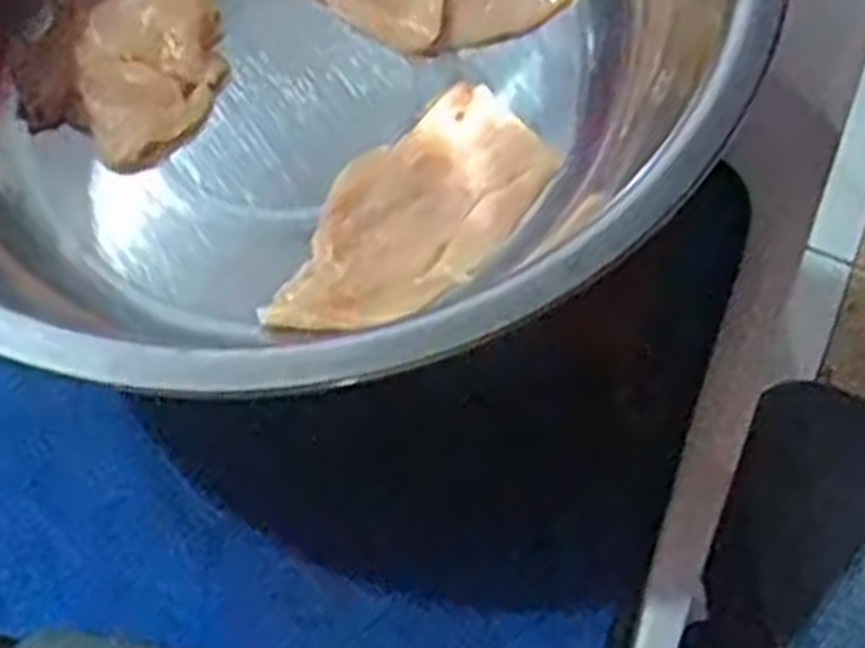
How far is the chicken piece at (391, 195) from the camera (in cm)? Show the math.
Endpoints: (267, 328), (498, 99)
Physical size ~ 13.4 cm
Apparent size = sqrt((498 - 267)**2 + (328 - 99)**2) = 325 px
Focal length ~ 1190 px
Distance = focal length * physical size / apparent size = 1190 * 13.4 / 325 = 49.1 cm
